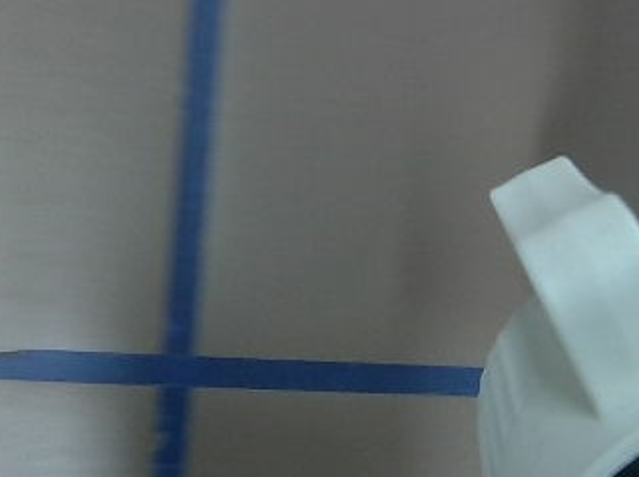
Point (106, 106) sits two hundred eighty millimetres from the camera.
Measured from the camera, point (257, 185) is two hundred eighty-four millimetres away.
The actual distance between point (104, 156) and point (12, 318) is close to fifty-six millimetres.
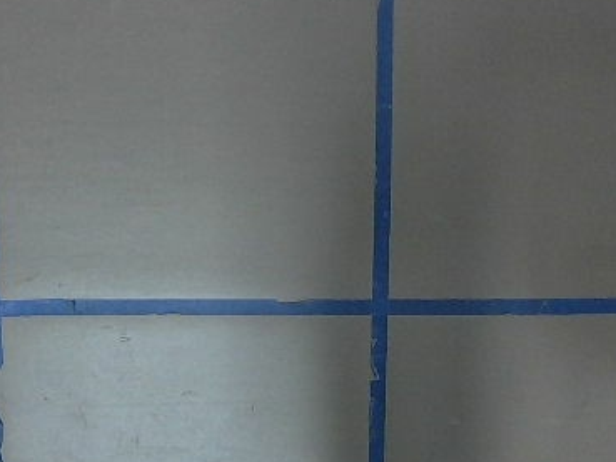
Point (526, 352) sits four hundred eighty-four millimetres from the camera.
Measured from the camera, point (503, 241) is four hundred eighty millimetres away.
The actual distance between point (436, 122) and point (313, 301) is close to one hundred thirty-one millimetres.
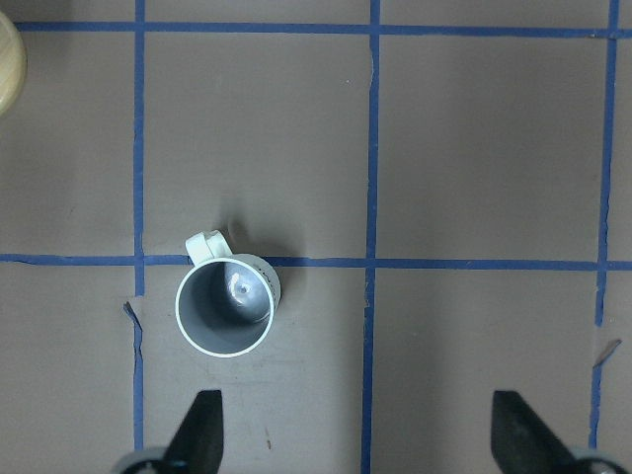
Point (338, 86) sits four hundred sixty-six millimetres from the camera.
Measured from the camera, point (562, 165) is four hundred sixty-nine millimetres away.
The actual distance between point (562, 165) and point (338, 86) is close to two hundred forty-four millimetres.
